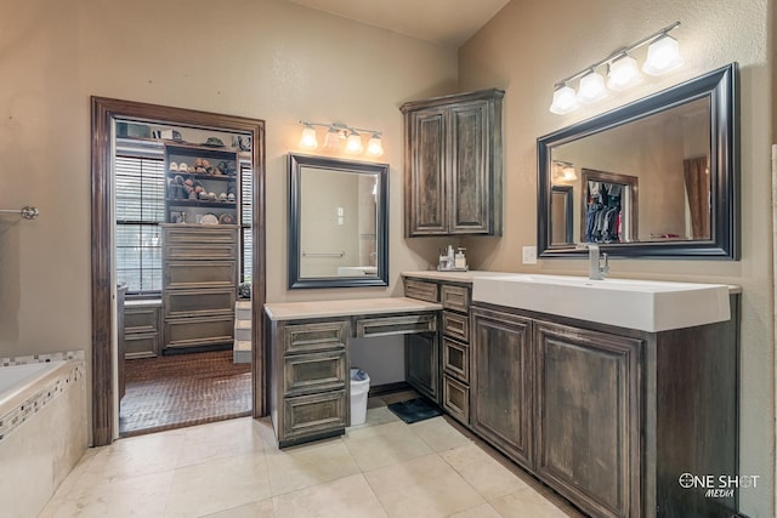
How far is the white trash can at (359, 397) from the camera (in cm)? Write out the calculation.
Edges: (360, 368), (359, 425)
Real size ≈ 39.4 cm
Size in the image = √((360 - 359)² + (425 - 368)²) = 57 px
Focal length ≈ 350 px
Depth = focal length · real size / size in the image = 350 · 39.4 / 57 = 241.9 cm
